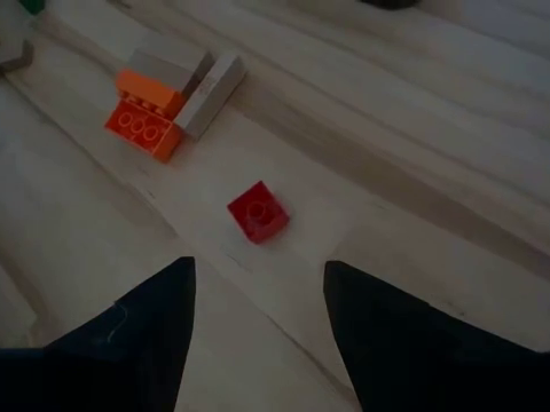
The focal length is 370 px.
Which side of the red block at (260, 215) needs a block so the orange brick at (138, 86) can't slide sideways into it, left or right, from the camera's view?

left

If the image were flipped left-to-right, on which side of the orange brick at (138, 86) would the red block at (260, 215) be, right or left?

left

